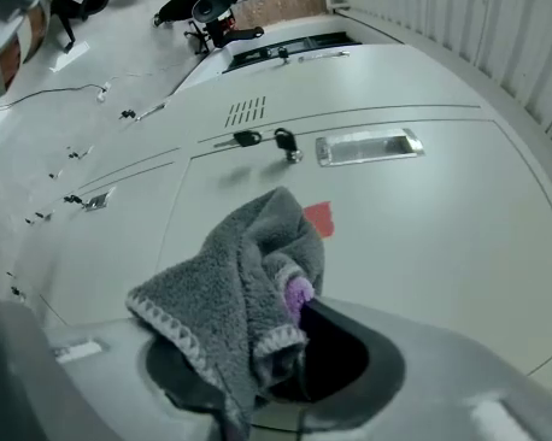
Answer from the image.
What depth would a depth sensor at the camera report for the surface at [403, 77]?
Roughly 193 mm.
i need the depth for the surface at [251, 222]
Roughly 107 mm.
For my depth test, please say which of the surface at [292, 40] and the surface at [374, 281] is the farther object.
The surface at [292, 40].
